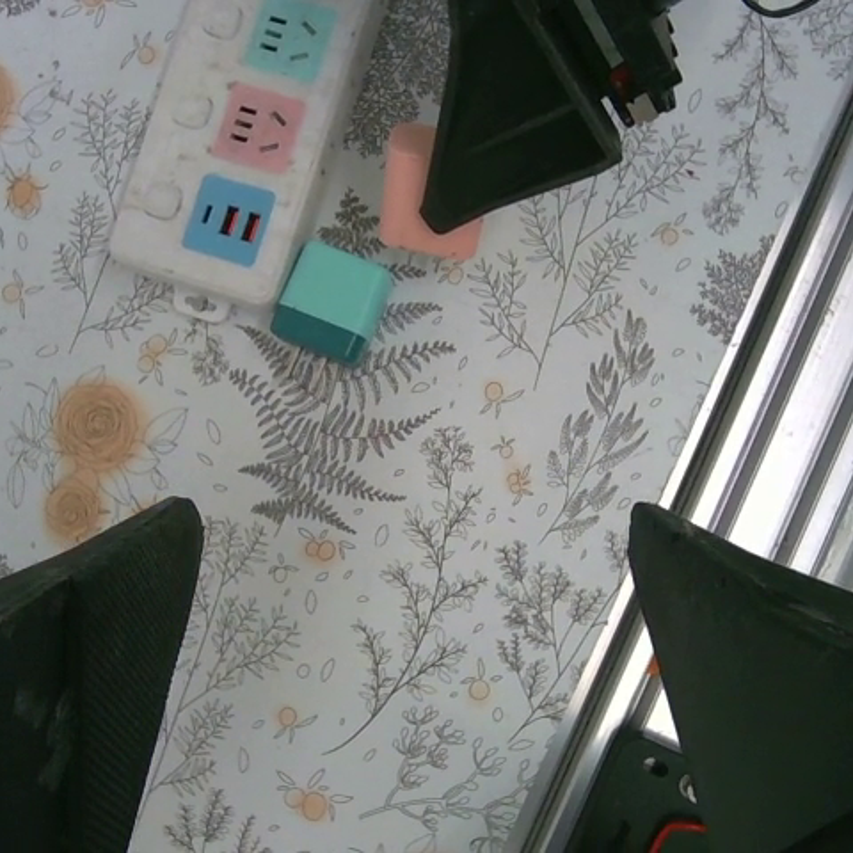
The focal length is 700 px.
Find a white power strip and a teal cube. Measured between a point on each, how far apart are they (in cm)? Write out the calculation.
White power strip: pixel (263, 75), depth ≈ 30.0 cm
Teal cube: pixel (331, 306), depth ≈ 29.9 cm
Gap in the image plane ≈ 10.5 cm
Depth gap = 30.0 − 29.9 = 0.1 cm
Straight-line distance = √(gap in the image plane² + depth gap²) = √(10.5² + 0.1²) = 10.5 cm
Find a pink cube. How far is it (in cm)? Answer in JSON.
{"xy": [409, 141], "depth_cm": 27.9}
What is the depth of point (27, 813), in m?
0.085
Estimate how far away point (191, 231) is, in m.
0.300
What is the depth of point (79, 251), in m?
0.334
